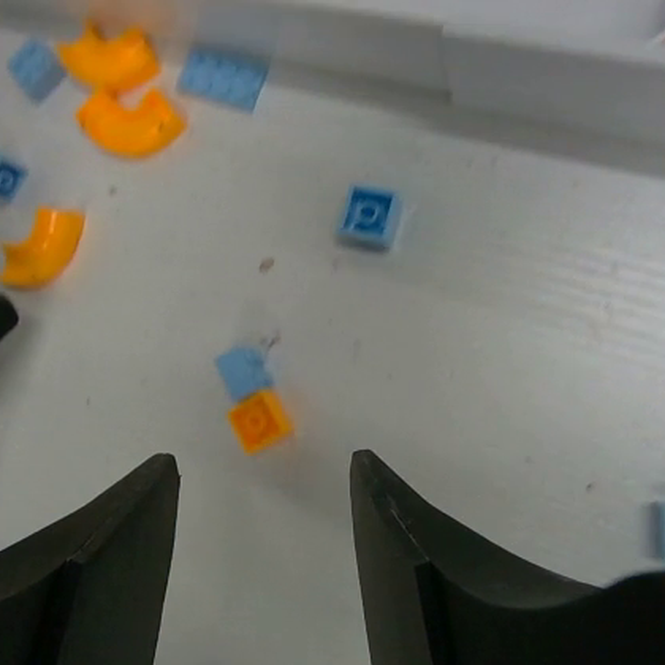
finger-to-light blue brick at (241, 372) gap	57 mm
gripper advance to level with the small orange square brick at (260, 421)	40 mm
lateral correction for the small orange square brick at (260, 421)	3 mm to the left
